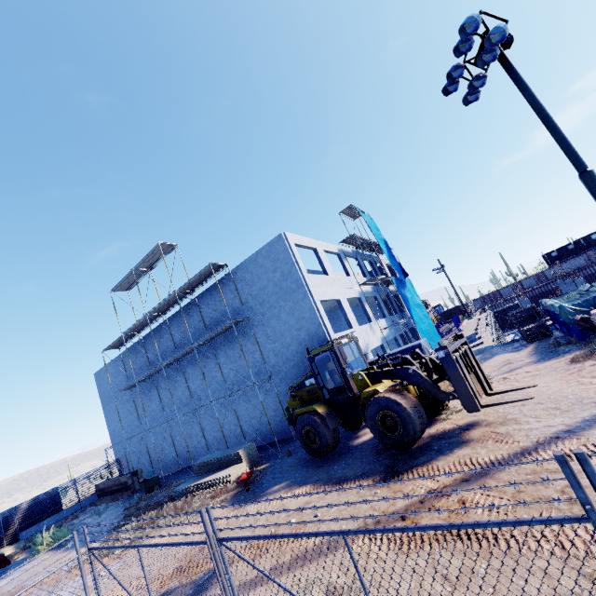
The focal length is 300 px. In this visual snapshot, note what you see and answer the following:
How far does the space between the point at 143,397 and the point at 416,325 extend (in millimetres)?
25474

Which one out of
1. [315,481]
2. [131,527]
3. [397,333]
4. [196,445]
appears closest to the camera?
[315,481]

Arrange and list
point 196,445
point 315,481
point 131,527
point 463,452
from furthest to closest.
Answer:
point 196,445
point 131,527
point 315,481
point 463,452

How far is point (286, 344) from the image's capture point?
60.7 ft

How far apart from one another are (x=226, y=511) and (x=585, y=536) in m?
10.9

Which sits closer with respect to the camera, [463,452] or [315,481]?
[463,452]

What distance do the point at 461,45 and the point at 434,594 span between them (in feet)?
46.5

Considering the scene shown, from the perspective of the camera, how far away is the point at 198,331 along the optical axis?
22828 millimetres

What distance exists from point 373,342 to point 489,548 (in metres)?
16.9

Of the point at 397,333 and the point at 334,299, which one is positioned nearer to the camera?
the point at 334,299

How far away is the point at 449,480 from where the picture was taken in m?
7.31

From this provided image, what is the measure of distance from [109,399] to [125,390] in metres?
5.69

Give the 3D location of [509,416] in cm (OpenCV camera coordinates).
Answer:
(659, 369, 927)

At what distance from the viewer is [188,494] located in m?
14.5

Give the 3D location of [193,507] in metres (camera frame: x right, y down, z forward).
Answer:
(-4.53, 9.03, 12.88)

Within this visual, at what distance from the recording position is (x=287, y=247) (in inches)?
717

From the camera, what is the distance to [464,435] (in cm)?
927

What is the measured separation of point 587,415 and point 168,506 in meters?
17.2

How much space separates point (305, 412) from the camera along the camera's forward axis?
14.1 meters

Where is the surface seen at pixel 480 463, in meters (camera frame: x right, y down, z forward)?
(4.49, 4.05, 7.30)

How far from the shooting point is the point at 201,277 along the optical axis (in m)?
20.4

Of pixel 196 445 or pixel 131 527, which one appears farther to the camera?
pixel 196 445

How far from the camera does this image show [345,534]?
2.82 meters
